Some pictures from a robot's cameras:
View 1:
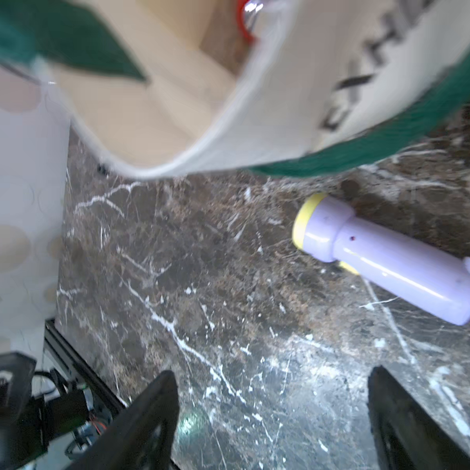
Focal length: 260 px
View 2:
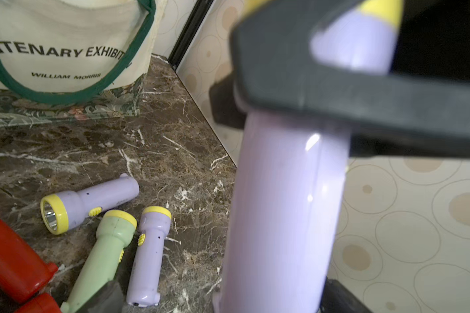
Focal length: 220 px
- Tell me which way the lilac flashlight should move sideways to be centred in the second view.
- right
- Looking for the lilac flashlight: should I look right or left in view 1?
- right
